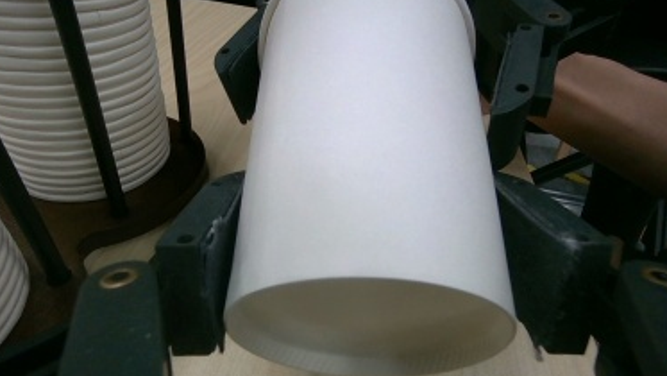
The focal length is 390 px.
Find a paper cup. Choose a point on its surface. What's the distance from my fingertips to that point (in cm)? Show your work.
Where the fingertips would meet: pixel (360, 200), depth ≈ 11.4 cm
Paper cup: pixel (371, 290), depth ≈ 5.8 cm
Ahead = object depth - fingertip depth = 5.8 - 11.4 = -5.6 cm
Right of the fingertips ≈ -0.3 cm
Down from the fingertips ≈ 1.0 cm
Straight-line distance = sqrt(ahead^2 + right^2 + down^2) = sqrt((-5.6)^2 + (-0.3)^2 + 1.0^2) = 5.7 cm
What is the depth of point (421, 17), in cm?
8.2
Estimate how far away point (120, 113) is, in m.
0.17
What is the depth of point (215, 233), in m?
0.07
